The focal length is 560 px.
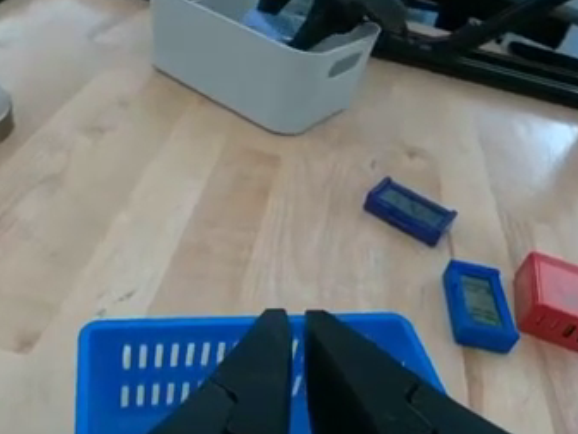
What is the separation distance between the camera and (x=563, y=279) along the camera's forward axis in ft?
1.252

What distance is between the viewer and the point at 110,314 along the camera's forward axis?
0.306 m

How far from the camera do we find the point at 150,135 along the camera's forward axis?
18.12 inches

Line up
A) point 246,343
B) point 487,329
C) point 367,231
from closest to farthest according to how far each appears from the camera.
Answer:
point 246,343, point 487,329, point 367,231

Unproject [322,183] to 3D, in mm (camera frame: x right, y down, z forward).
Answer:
(26, -27, 462)

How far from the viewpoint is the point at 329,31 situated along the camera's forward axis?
52.7 centimetres

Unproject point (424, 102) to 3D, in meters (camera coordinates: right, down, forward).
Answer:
(0.149, -0.127, 0.639)

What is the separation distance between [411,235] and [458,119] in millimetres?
246

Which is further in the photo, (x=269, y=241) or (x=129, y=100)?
(x=129, y=100)

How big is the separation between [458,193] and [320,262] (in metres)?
0.178

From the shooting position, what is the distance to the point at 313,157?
0.492m

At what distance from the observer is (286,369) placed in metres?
0.079

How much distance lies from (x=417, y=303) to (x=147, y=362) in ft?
0.642

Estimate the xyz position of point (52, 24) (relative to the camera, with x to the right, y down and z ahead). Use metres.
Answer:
(-0.255, -0.207, 0.585)

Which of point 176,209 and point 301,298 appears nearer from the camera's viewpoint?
point 301,298

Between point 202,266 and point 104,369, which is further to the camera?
point 202,266

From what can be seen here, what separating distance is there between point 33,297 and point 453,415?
287mm

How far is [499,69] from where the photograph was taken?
0.727 m

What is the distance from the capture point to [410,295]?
378 mm

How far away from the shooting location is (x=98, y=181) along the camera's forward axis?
39.6 cm

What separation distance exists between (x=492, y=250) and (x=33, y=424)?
13.53 inches

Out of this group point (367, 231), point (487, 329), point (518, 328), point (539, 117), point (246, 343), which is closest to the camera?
point (246, 343)

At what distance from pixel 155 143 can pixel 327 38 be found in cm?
21.0
